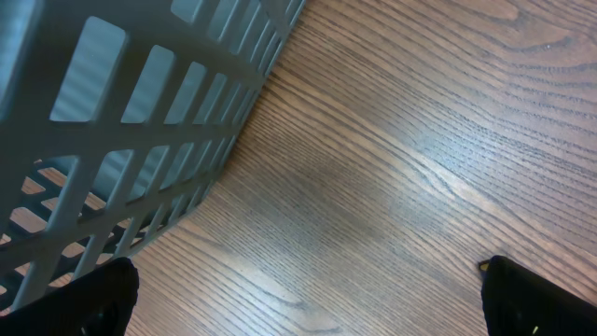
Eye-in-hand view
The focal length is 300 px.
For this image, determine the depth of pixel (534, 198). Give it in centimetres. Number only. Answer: 22.5
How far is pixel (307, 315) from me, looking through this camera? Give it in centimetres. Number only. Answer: 26.7
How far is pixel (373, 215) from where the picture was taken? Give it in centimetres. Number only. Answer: 24.8
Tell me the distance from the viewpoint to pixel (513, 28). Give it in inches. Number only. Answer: 8.6
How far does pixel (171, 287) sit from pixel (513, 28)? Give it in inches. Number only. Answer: 14.2
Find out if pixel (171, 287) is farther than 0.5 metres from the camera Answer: no
